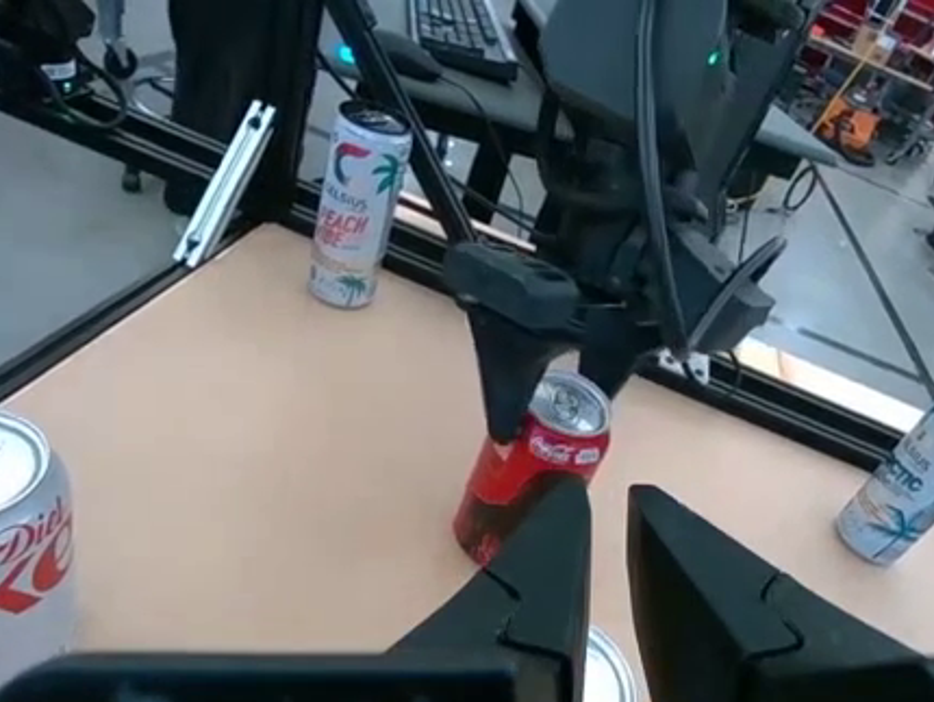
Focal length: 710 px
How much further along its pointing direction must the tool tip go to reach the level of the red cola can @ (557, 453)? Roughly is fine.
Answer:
Around 9 inches forward.
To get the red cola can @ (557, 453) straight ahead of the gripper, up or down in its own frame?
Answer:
You'd move down.
